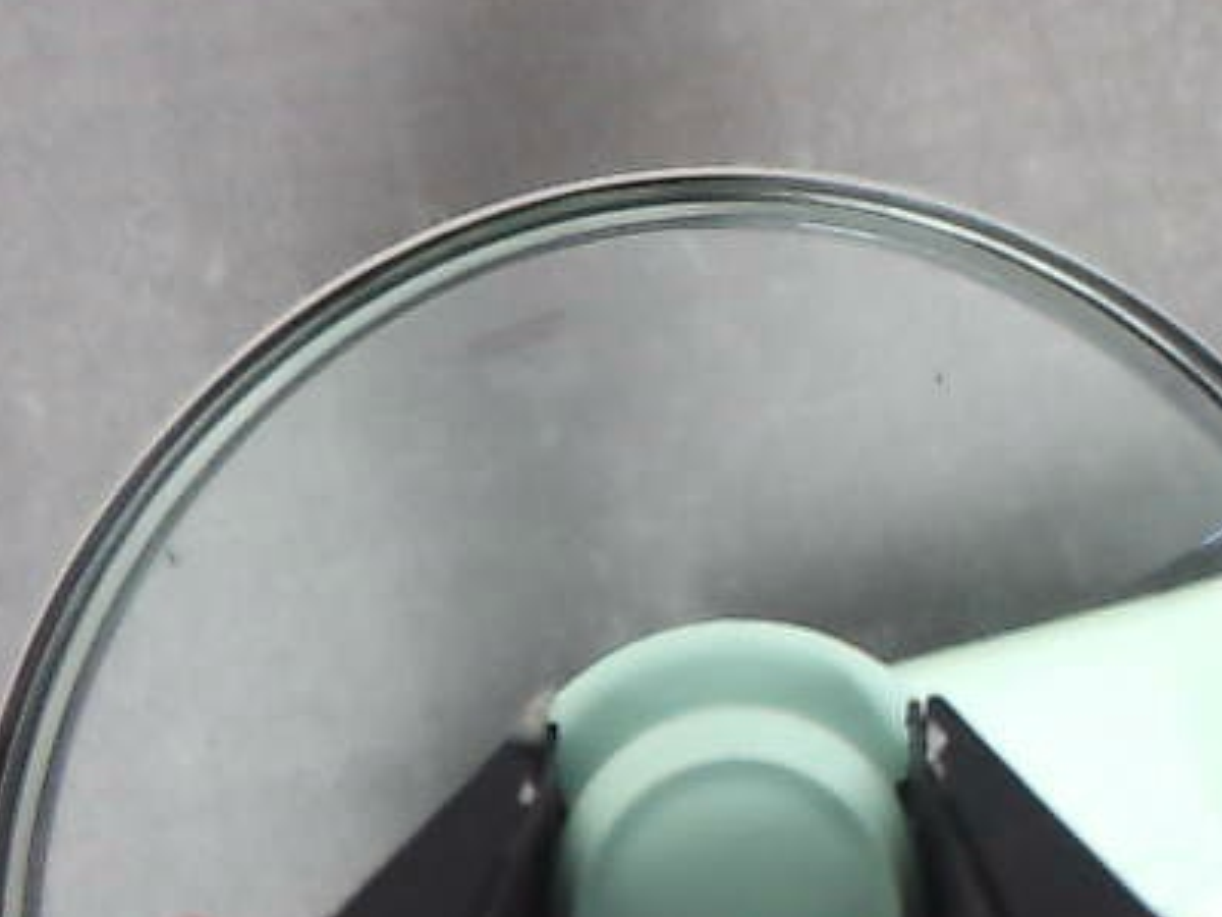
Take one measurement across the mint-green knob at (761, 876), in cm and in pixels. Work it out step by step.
Actual span ~ 2.6 cm
Endpoints: (550, 886), (913, 869)
Apparent span = sqrt((913 - 550)**2 + (886 - 869)**2) = 363 px
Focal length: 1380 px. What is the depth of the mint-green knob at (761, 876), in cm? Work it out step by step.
Depth = focal length * actual span / apparent span = 1380 * 2.6 / 363 = 9.9 cm
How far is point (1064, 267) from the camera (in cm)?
16.3
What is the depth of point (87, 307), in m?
0.41
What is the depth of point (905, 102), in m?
0.45
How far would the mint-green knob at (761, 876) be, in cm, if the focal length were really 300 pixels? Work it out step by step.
Depth = focal length * actual span / apparent span = 300 * 2.6 / 363 = 2.1 cm
